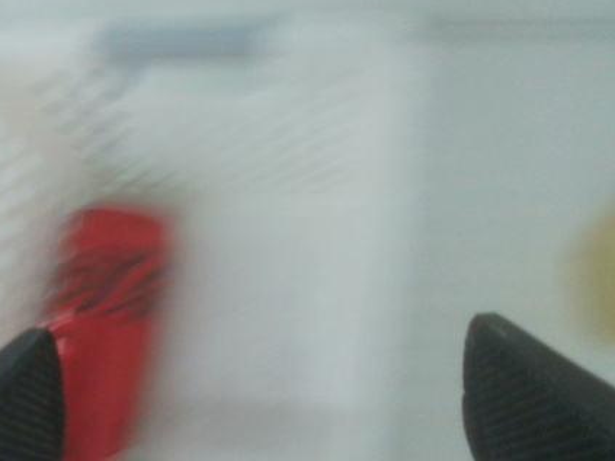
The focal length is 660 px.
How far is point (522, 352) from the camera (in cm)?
9.9
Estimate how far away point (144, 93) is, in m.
0.302
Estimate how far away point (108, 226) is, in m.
0.368
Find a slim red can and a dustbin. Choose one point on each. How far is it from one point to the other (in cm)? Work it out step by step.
Slim red can: at (112, 319), depth ≈ 34.5 cm
Dustbin: at (214, 229), depth ≈ 36.9 cm
Difference across the image ≈ 6.9 cm
Depth difference = 36.9 - 34.5 = 2.4 cm
Distance = sqrt(difference across the image^2 + depth difference^2) = sqrt(6.9^2 + 2.4^2) = 7.3 cm
